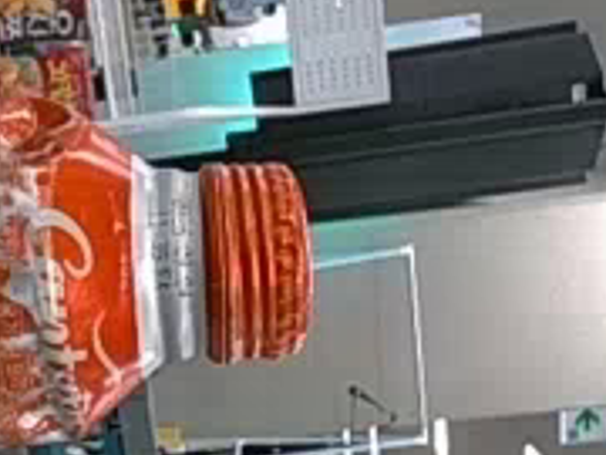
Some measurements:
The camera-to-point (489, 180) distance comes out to 1.7 m.
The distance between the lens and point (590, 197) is 2.4 m.
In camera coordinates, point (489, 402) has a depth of 2.5 m.
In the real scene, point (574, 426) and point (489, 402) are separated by 1.3 m, point to point.
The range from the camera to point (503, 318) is 2.4 m.
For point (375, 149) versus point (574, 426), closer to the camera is point (375, 149).
